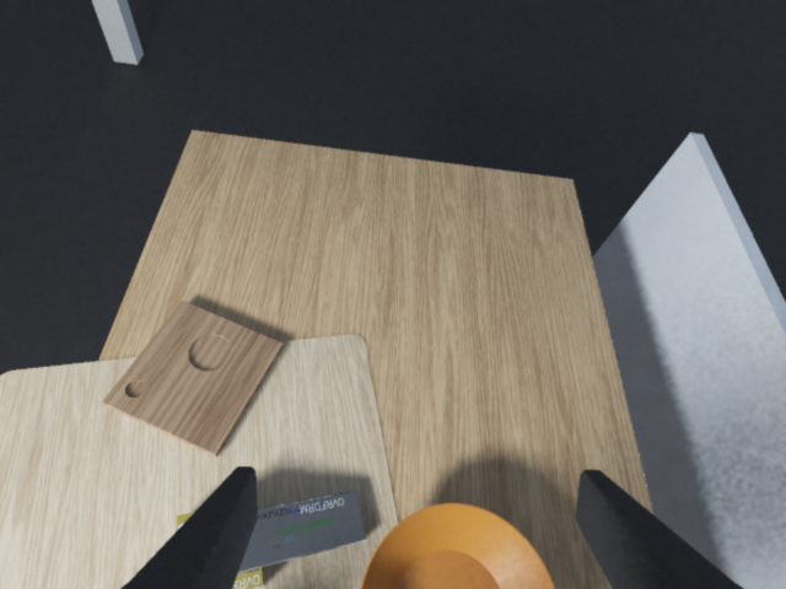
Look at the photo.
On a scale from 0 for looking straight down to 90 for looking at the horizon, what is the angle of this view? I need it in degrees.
34
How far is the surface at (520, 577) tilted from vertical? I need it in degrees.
42
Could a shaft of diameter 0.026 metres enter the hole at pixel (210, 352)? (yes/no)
yes
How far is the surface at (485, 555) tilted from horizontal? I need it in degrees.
47
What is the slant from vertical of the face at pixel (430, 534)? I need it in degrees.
42
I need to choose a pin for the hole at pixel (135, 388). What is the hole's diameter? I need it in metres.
0.019
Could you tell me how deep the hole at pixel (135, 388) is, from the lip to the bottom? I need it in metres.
0.004
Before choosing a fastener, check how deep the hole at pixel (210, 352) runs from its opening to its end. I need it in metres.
0.004
